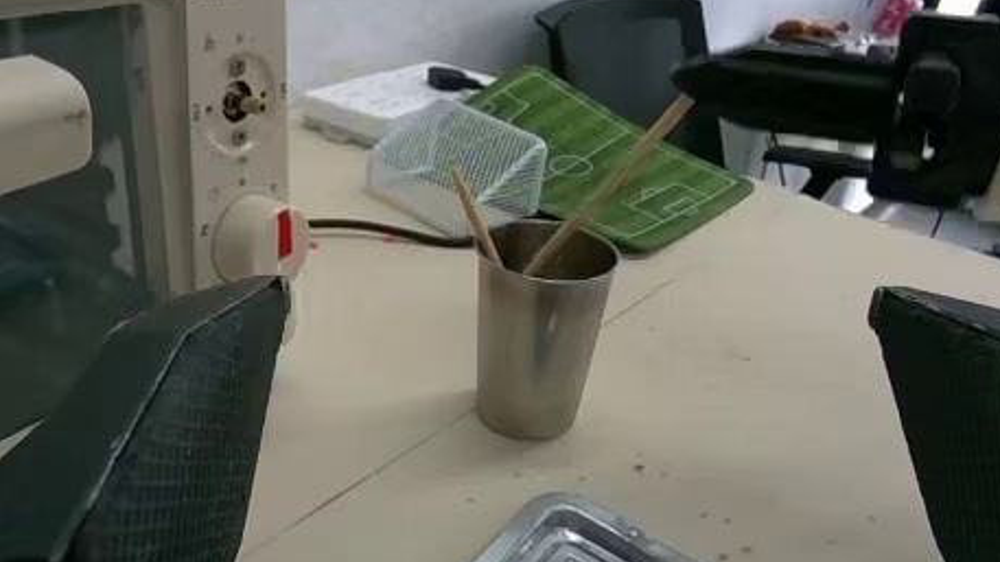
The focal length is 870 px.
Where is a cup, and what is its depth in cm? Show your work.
Pixel: (541, 324)
Opposite edges: (500, 433), (548, 262)
Size in the image = √((548 − 500)² + (433 − 262)²) = 178 px
True size ≈ 8.1 cm
Depth = focal length × true size ÷ size in the image = 870 × 8.1 ÷ 178 = 39.6 cm
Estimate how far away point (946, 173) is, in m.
0.25
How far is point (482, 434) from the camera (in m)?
0.39
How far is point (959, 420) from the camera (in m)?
0.08
